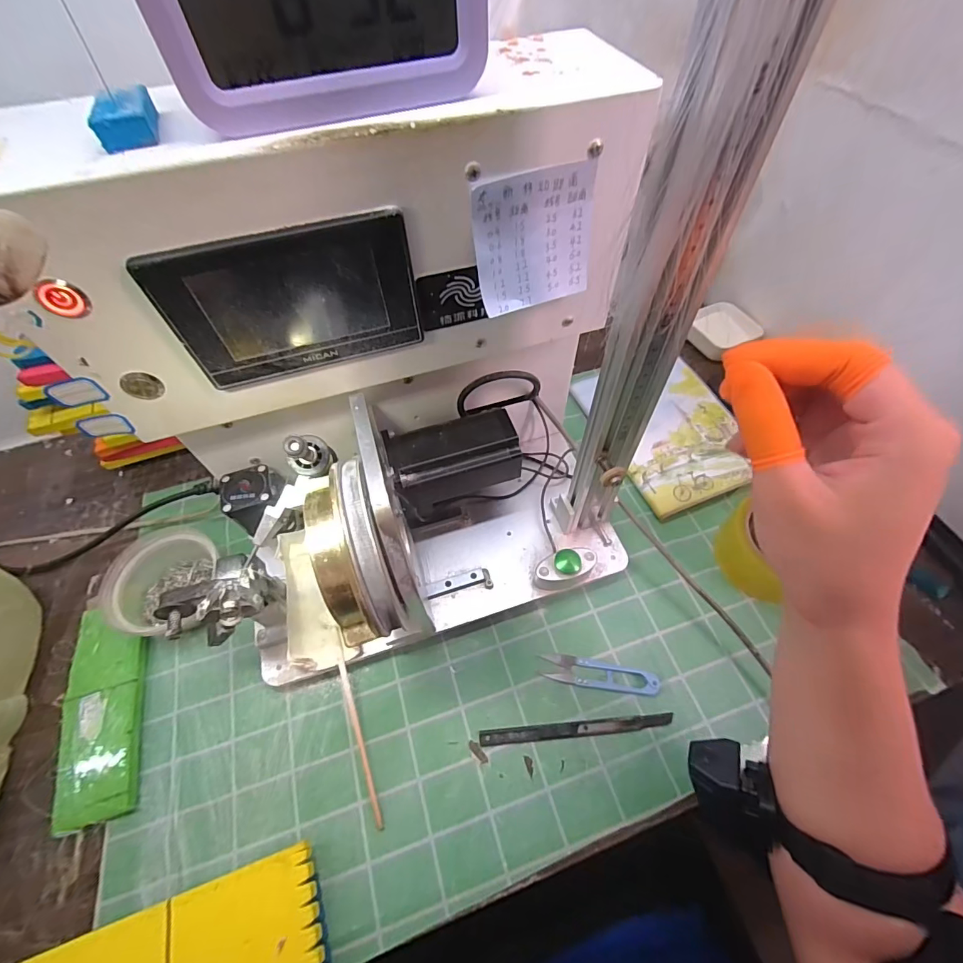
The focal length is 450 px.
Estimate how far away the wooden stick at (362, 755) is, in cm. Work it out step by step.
Edge pixels: (339, 662), (382, 830)
True span ≈ 14.2 cm
Apparent span = √((382 − 339)² + (830 − 662)²) = 173 px
Depth = focal length × true span / apparent span = 450 × 14.2 / 173 = 36.9 cm
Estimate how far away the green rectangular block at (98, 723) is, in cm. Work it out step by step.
Edge pixels: (94, 610), (72, 834)
True span ≈ 19.9 cm
Apparent span = √((94 − 72)² + (834 − 610)²) = 225 px
Depth = focal length × true span / apparent span = 450 × 19.9 / 225 = 39.8 cm
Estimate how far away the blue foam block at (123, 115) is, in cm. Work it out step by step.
Edge pixels: (87, 120), (159, 120)
True span ≈ 3.3 cm
Apparent span = 159 − 87 = 72 px
Depth = focal length × true span / apparent span = 450 × 3.3 / 72 = 20.6 cm
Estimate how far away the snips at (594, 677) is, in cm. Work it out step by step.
Edge pixels: (541, 660), (659, 679)
True span ≈ 10.5 cm
Apparent span = √((659 − 541)² + (679 − 660)²) = 120 px
Depth = focal length × true span / apparent span = 450 × 10.5 / 120 = 39.4 cm
